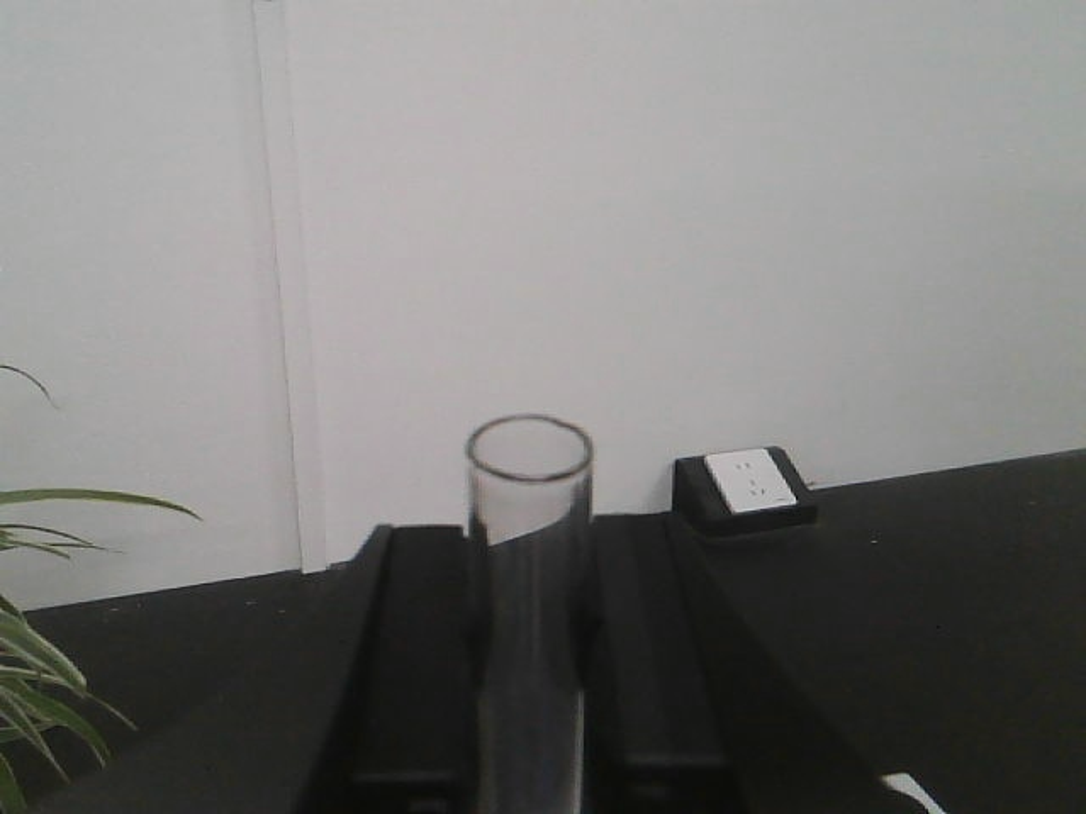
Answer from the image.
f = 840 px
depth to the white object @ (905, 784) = 0.581 m
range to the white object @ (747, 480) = 0.993 m
